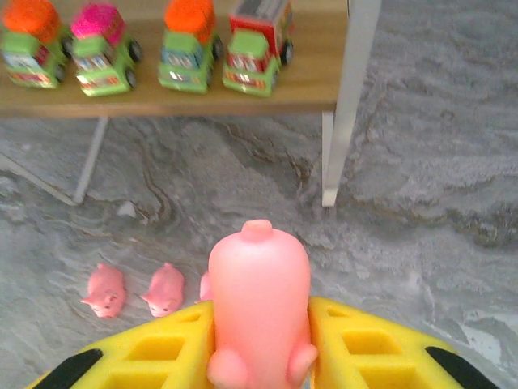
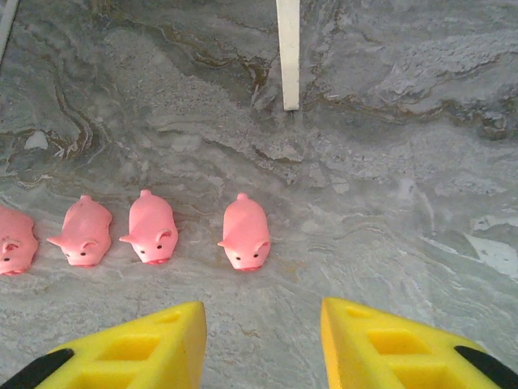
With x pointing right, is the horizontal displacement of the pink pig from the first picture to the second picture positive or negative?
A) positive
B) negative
A)
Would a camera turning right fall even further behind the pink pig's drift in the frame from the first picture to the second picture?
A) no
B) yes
A)
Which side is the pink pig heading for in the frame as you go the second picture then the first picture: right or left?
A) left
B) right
A)
